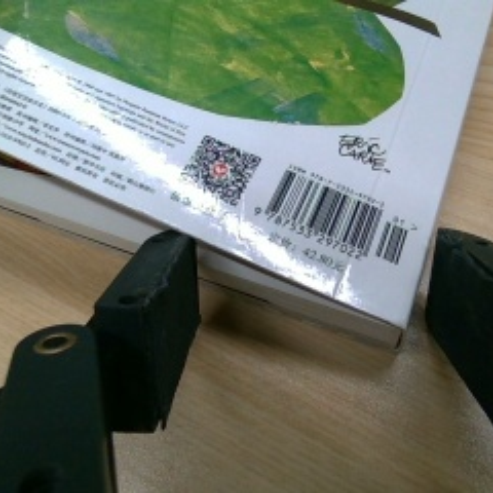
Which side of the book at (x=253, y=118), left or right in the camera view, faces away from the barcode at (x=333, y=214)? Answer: Left
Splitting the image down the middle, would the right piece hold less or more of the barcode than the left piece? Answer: More
